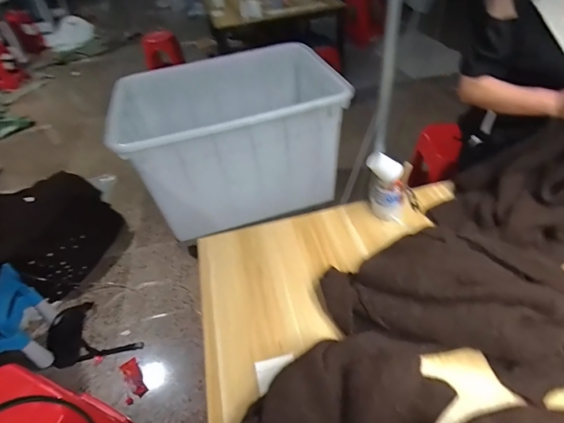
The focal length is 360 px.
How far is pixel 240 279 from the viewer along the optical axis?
85.5 centimetres

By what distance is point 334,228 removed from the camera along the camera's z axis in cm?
92.0

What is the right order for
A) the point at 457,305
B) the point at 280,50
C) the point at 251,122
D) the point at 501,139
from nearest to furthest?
the point at 457,305 → the point at 501,139 → the point at 251,122 → the point at 280,50

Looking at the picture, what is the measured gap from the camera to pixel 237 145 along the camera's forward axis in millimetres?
1407

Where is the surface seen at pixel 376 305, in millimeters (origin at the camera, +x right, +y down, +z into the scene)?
(185, 182, 689)

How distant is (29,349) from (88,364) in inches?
8.68

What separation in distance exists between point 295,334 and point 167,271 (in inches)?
46.80

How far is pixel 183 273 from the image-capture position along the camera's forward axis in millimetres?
1791

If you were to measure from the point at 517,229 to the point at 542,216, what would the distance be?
2.06 inches

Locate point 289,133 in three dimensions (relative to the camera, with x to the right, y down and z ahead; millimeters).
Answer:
(30, -316, 1444)

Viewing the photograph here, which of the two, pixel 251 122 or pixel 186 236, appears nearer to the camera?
pixel 251 122

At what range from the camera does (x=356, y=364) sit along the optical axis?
2.030ft

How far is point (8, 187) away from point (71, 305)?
1247 millimetres

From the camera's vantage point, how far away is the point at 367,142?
3.276ft

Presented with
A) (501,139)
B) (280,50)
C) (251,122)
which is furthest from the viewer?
(280,50)

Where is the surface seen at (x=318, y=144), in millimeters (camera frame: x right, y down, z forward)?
(159, -290, 1524)

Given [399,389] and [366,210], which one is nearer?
[399,389]

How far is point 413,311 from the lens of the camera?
0.680 m

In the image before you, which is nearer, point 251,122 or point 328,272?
point 328,272

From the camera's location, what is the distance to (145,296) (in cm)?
174.1

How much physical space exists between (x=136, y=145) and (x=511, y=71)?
3.717 ft

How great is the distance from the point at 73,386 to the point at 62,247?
60.9cm

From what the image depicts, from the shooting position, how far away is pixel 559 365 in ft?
1.971
